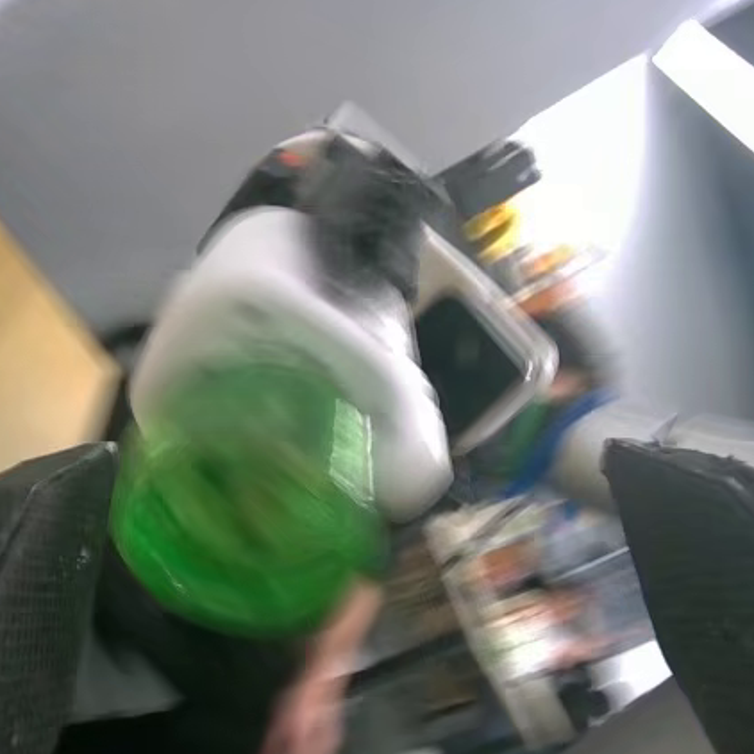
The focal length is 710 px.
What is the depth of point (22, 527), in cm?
7.2
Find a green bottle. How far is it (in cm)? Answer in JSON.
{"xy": [247, 569], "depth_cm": 11.3}
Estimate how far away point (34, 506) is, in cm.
7.6
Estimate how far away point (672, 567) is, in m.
0.089
